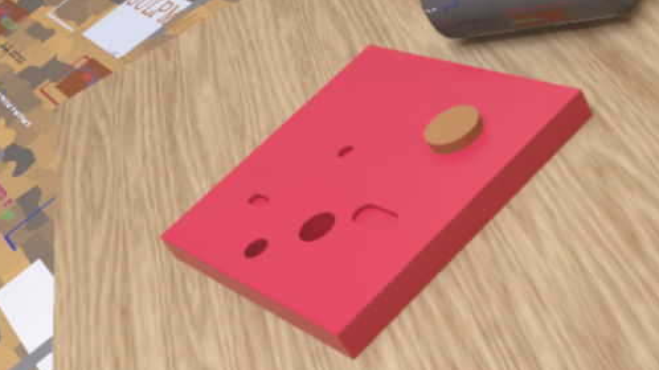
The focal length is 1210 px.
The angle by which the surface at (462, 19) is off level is 82°.
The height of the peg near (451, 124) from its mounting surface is 0.7 centimetres.
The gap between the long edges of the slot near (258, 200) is 0.9 centimetres.
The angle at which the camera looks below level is 31°.
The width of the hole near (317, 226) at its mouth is 2.2 centimetres.
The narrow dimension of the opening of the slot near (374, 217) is 1.4 centimetres.
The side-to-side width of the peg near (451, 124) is 3.2 centimetres.
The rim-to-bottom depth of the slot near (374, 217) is 0.3 centimetres.
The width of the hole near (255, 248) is 1.5 centimetres.
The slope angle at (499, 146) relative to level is 0°.
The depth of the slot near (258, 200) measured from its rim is 0.4 centimetres.
